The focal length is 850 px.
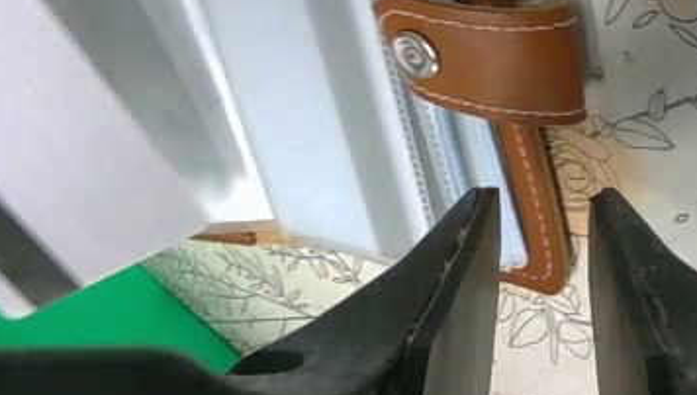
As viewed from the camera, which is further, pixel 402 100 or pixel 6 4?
pixel 6 4

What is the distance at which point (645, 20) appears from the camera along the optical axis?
134 millimetres

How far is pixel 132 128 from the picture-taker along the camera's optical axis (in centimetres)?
21.3

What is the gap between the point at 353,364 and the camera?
7.7 cm

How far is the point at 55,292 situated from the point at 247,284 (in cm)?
6.6

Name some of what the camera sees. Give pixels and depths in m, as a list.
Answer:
- grey rectangle [44, 75]: 0.201 m

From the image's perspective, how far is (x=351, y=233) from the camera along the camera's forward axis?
206mm

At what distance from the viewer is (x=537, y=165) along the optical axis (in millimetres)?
162

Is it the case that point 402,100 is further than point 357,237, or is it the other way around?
point 357,237

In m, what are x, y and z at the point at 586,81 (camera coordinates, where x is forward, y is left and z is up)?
(0.149, -0.043, 0.021)

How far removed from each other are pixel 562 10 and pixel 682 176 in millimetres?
38

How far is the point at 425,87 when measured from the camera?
0.494 feet

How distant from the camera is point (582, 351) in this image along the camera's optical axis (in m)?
0.188

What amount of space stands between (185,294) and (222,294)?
27 mm

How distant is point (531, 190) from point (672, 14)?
1.95 inches

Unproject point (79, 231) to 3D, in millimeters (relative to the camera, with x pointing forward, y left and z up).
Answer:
(226, 63, -7)

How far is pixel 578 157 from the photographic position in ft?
0.524

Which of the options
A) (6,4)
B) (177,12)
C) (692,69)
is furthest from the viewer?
(177,12)
